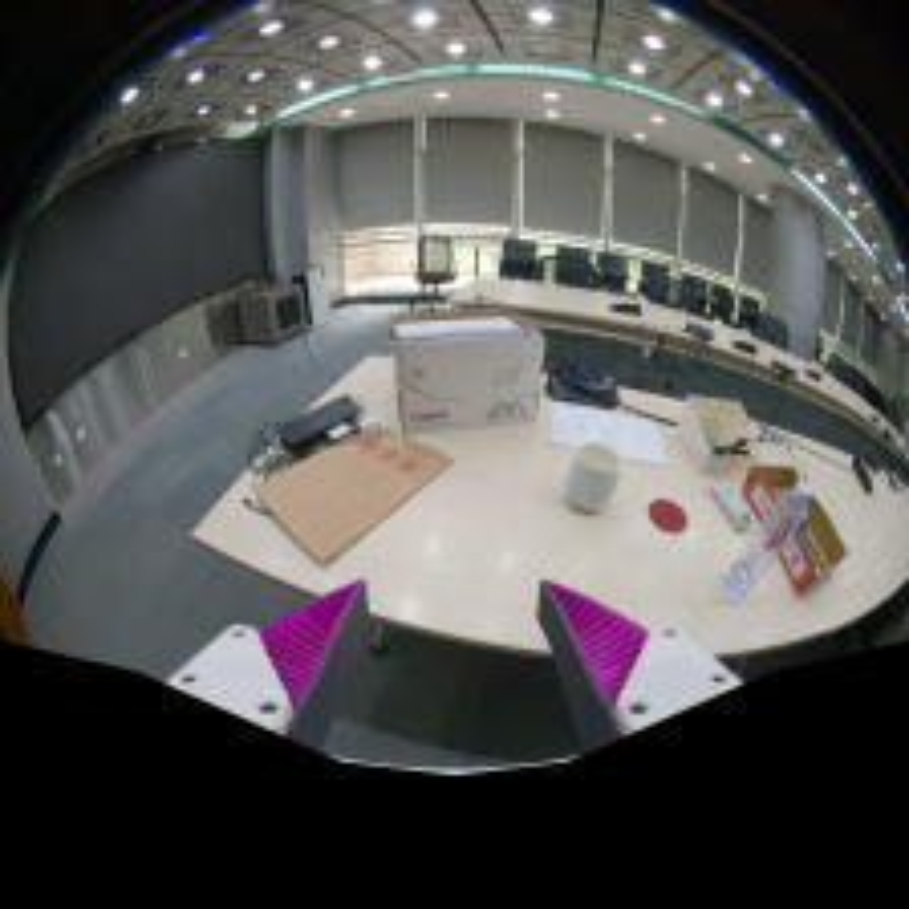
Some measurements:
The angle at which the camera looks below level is 38 deg.
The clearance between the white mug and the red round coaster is 0.108 meters.
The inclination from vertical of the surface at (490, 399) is 0 deg.
